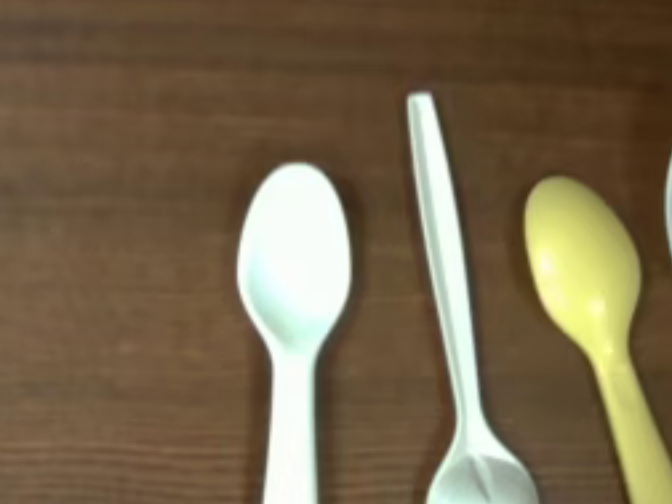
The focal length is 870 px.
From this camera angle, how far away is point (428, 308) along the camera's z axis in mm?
268

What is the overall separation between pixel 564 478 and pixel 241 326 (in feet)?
0.365

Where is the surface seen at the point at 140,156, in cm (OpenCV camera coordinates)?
(-5.9, -2.9, 25.9)

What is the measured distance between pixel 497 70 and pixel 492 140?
0.022 meters

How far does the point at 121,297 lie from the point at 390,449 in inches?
3.68

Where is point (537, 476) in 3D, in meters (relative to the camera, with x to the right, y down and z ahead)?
(0.062, 0.070, 0.268)

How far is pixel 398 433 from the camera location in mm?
263

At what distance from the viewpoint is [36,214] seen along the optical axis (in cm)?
25.3

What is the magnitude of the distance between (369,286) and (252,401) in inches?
1.96

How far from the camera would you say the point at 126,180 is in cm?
25.7

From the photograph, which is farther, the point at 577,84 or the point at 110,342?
the point at 577,84

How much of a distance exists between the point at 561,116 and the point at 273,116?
9.1 centimetres

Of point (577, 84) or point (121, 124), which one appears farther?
point (577, 84)

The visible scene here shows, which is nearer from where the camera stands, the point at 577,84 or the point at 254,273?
the point at 254,273

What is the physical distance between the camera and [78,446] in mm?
249

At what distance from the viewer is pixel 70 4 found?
0.850 feet

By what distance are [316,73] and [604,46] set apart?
0.093 metres

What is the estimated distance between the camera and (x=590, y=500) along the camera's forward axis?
0.887ft

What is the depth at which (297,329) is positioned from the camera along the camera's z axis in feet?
0.825

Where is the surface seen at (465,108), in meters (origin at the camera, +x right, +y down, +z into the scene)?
(0.040, -0.044, 0.274)

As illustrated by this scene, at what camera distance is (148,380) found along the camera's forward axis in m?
0.254
